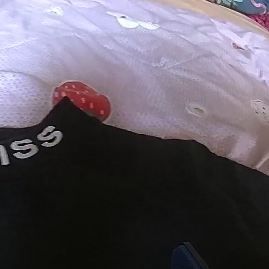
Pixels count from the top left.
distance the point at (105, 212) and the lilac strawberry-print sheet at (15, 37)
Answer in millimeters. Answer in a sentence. The real-world distance between the point at (105, 212) and the lilac strawberry-print sheet at (15, 37) is approximately 256 mm.
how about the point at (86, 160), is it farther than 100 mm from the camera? yes
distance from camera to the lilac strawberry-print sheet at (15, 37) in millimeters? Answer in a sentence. The estimated depth of the lilac strawberry-print sheet at (15, 37) from the camera is 310 mm.
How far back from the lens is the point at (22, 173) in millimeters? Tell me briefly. The point at (22, 173) sits 179 mm from the camera.
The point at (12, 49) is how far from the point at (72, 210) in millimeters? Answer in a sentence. Taking depth into account, the point at (72, 210) and the point at (12, 49) are 221 mm apart.
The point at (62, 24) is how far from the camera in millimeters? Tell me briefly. The camera depth at the point at (62, 24) is 374 mm.
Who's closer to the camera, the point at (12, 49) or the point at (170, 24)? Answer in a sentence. Of the point at (170, 24) and the point at (12, 49), the one nearer the lens is the point at (12, 49).
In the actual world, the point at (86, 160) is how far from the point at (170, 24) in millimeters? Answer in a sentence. Going straight from the point at (86, 160) to the point at (170, 24) covers 378 mm.
